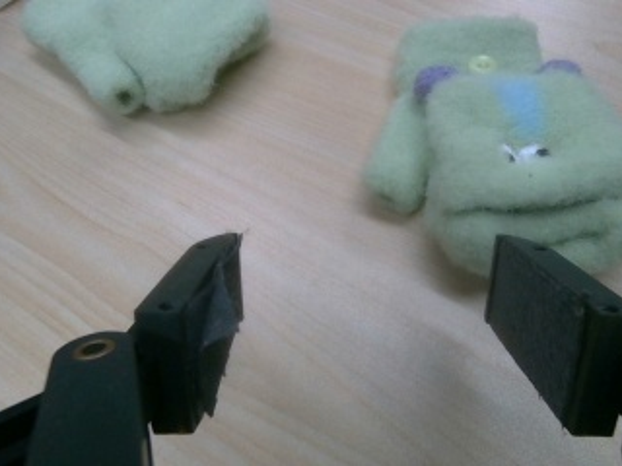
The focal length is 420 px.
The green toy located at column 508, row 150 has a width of 11 cm.
